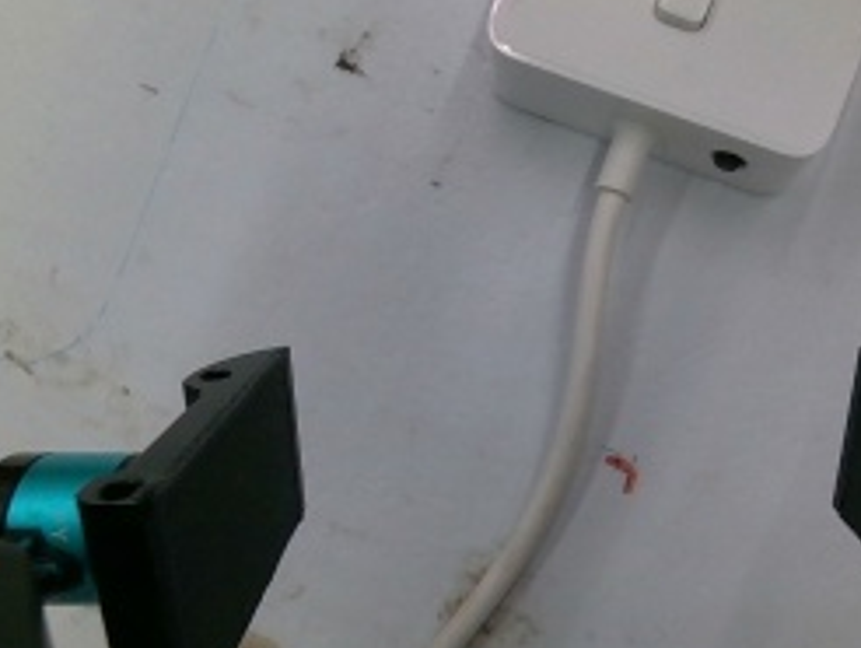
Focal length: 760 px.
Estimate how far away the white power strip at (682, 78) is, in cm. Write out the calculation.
Actual size ≈ 8.4 cm
Endpoints: (498, 78), (852, 78)
Apparent size = 852 - 498 = 354 px
Distance from the camera = focal length × actual size / apparent size = 760 × 8.4 / 354 = 18.0 cm
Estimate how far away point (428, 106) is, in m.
0.21
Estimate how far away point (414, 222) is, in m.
0.21
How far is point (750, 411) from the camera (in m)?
0.20
